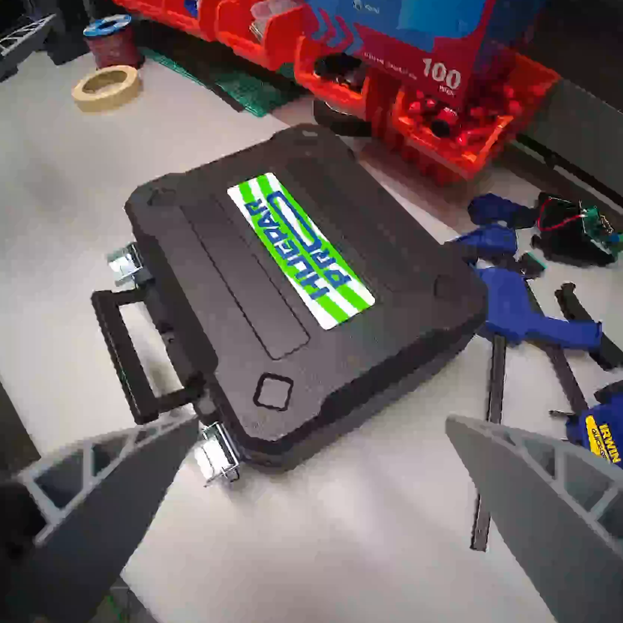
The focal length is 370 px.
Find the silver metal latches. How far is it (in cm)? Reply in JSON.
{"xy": [215, 452], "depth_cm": 25.5}
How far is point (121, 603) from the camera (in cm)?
83.0
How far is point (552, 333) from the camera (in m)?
0.335
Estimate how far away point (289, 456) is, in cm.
24.1
